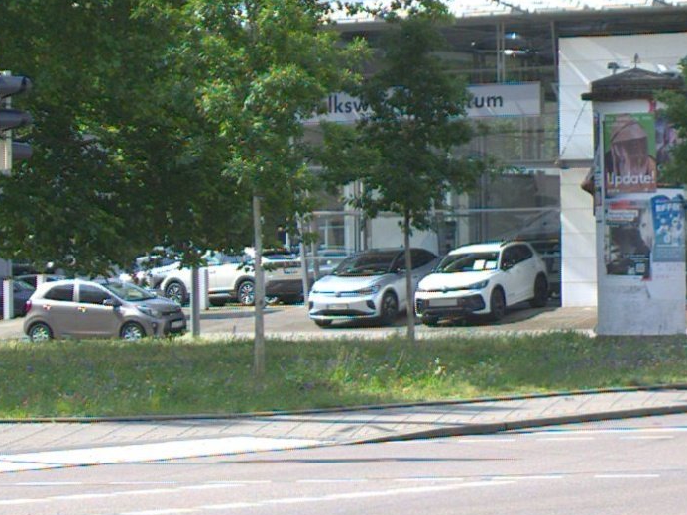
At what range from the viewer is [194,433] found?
30702mm

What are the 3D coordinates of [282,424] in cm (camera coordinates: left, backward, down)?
(57, -3185, 156)

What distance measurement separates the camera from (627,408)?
33.7m

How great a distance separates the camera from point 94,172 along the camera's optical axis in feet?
184

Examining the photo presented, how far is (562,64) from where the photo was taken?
262 feet

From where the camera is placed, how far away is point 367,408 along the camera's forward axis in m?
33.4

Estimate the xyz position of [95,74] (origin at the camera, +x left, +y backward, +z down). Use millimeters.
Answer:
(3714, -50831, -2717)

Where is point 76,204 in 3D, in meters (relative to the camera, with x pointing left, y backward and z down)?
(4.30, -54.77, -0.85)

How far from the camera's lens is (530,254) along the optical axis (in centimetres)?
7757

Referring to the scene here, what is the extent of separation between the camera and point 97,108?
56.1 m

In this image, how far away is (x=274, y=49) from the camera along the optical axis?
38674 mm

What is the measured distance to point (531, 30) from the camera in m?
79.1
